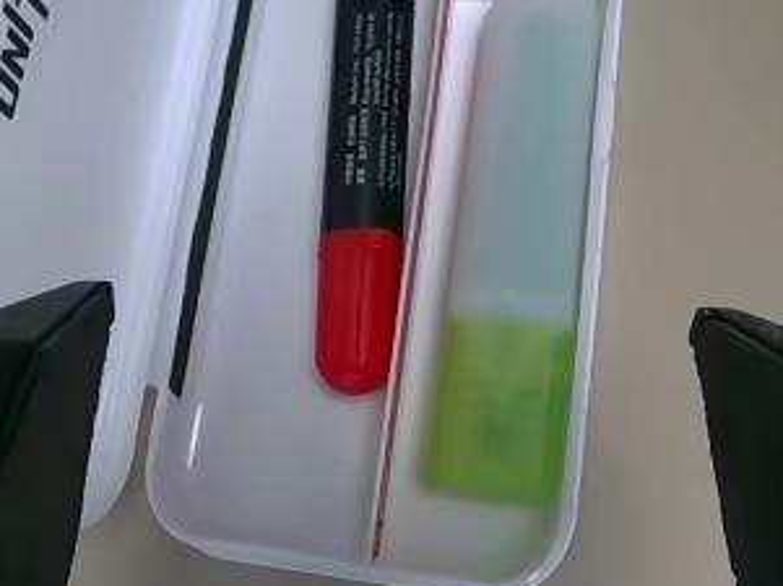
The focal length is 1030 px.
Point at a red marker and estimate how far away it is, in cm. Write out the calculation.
Position in the image: (360, 277)
Edges: (329, 123), (407, 126)
Size in the image = sqrt((407 - 329)**2 + (126 - 123)**2) = 78 px
True size ~ 1.7 cm
Distance = focal length * true size / size in the image = 1030 * 1.7 / 78 = 22.4 cm
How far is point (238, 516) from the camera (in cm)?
21.4
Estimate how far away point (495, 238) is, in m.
0.219
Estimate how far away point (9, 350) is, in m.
0.100
